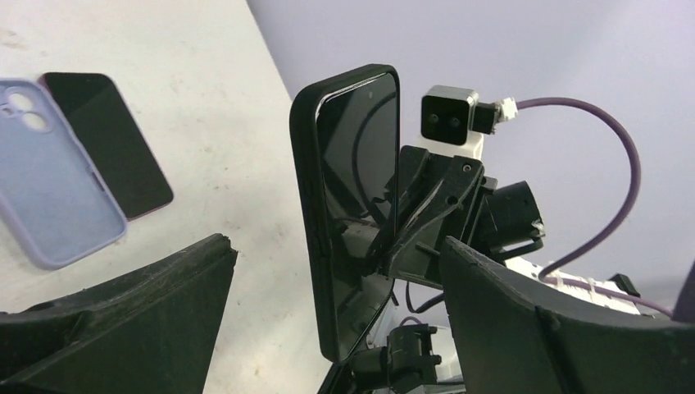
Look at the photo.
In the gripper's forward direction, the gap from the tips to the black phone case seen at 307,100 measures 0.02 metres.
